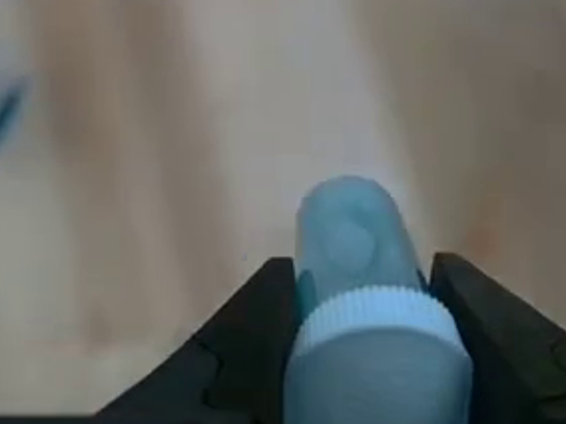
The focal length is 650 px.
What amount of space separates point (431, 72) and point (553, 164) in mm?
80

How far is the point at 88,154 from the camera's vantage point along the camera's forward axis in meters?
0.331

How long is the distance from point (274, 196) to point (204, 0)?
117mm

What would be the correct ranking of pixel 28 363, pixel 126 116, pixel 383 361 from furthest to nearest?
pixel 126 116
pixel 28 363
pixel 383 361

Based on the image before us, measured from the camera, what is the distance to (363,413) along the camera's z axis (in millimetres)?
77

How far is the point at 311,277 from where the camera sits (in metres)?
0.094

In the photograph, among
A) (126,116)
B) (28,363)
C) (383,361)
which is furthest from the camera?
(126,116)

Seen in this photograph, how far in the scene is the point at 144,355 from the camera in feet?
1.023

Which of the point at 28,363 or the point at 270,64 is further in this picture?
the point at 270,64

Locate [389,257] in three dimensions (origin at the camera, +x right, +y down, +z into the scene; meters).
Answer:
(0.016, 0.007, 0.094)

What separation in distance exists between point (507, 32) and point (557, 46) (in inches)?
1.13

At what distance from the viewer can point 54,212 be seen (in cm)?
32.4

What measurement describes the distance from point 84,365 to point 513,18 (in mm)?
291

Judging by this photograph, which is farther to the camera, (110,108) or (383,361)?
(110,108)

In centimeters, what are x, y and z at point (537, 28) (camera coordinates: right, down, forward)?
(14.2, -10.3, 35.4)

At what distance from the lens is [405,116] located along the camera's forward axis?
34.1 cm

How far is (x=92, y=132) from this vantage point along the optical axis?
334 mm

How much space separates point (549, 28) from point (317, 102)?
13.9 centimetres

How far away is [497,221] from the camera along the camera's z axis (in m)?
0.331

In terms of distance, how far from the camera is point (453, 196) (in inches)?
13.10

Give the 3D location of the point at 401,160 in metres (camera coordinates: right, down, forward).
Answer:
(0.062, -0.027, 0.336)

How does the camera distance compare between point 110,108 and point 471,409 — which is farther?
point 110,108

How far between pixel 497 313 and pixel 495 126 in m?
0.280
